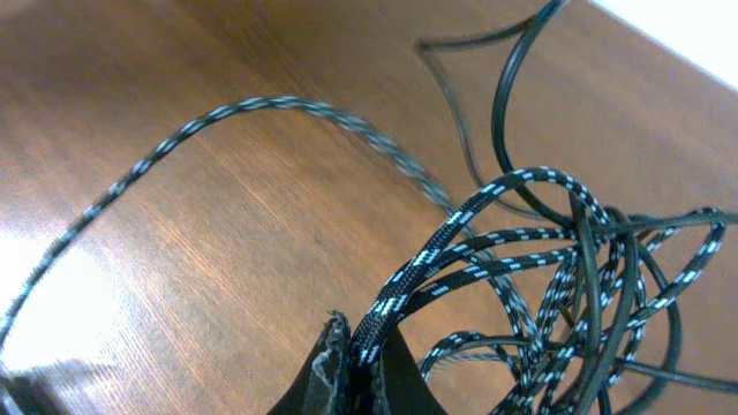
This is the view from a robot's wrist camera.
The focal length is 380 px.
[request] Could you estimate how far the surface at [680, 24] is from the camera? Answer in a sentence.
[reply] I'd say 0.469 meters.
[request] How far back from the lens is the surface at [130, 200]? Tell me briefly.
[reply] 0.343 meters from the camera.
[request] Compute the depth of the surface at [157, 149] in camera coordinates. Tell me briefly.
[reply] About 0.360 meters from the camera.
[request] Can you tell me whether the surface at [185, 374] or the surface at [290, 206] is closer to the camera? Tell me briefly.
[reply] Going with the surface at [185, 374].
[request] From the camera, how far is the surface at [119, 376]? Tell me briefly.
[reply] Approximately 0.285 meters.
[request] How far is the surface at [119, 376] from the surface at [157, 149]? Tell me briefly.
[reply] Approximately 0.202 meters.
